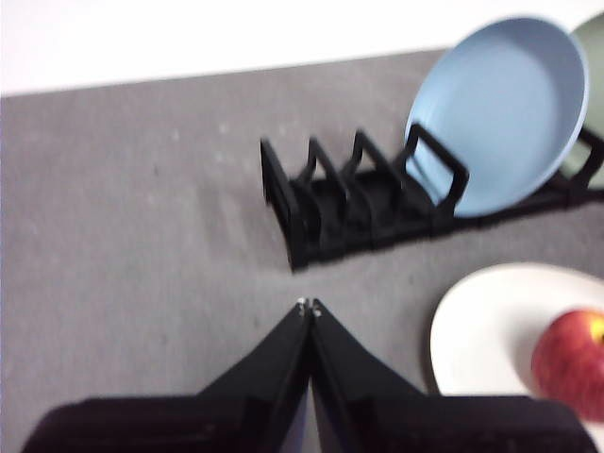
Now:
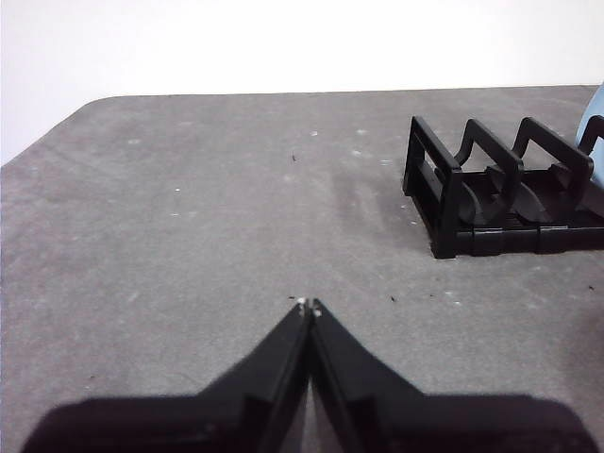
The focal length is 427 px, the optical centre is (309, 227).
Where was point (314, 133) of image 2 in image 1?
[176, 136]
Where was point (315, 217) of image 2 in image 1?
[182, 244]
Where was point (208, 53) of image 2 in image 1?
[43, 46]
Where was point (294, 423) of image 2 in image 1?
on the gripper
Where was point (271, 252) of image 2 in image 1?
[141, 293]
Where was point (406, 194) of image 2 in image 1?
[267, 206]
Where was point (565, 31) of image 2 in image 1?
[405, 1]
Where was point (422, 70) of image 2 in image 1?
[278, 47]
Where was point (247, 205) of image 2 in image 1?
[112, 239]
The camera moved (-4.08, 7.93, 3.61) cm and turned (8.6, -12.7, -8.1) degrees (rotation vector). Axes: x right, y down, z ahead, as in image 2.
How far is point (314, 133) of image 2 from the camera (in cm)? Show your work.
Same point in image 1: (176, 136)
Lens distortion: small
Corrected for the turn = (176, 136) rotated by (-8.6, 12.7, 8.1) degrees = (285, 193)
Parallax in y = 193 - 133 = 60 px
Pixels from centre = 193 - 227 = -34 px
Depth = (focal length · move down - pixels from centre · move ahead) / parallax = (427 · 7.93 - (-34) · 3.61) / 60 = (3386.11 - (-122.74)) / 60 = 3508.85 / 60 = 58.5 cm
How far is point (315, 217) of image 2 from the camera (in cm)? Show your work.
Same point in image 1: (182, 244)
Lens distortion: small
Corrected for the turn = (182, 244) rotated by (-8.6, 12.7, 8.1) degrees = (273, 296)
Parallax in y = 296 - 217 = 79 px
Pixels from centre = 296 - 227 = 69 px
Depth = (focal length · move down - pixels from centre · move ahead) / parallax = (427 · 7.93 - 69 · 3.61) / 79 = (3386.11 - 249.09) / 79 = 3137.02 / 79 = 39.7 cm
